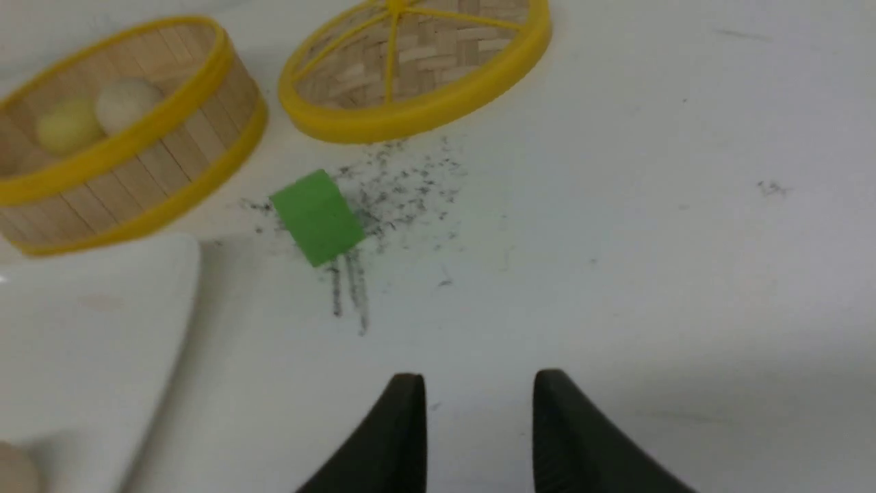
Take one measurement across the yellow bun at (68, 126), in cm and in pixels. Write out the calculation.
Actual span ≈ 4.8 cm
Edge pixels: (39, 142), (94, 114)
Span in pixels = sqrt((94 - 39)^2 + (142 - 114)^2) = 62 px
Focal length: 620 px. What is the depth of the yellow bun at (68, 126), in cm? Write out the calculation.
Distance from the camera = focal length * actual span / span in pixels = 620 * 4.8 / 62 = 48.0 cm
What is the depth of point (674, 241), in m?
0.286
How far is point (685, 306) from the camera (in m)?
0.259
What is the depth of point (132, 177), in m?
0.414
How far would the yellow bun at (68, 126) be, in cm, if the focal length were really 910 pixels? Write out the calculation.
Distance from the camera = focal length * actual span / span in pixels = 910 * 4.8 / 62 = 70.5 cm
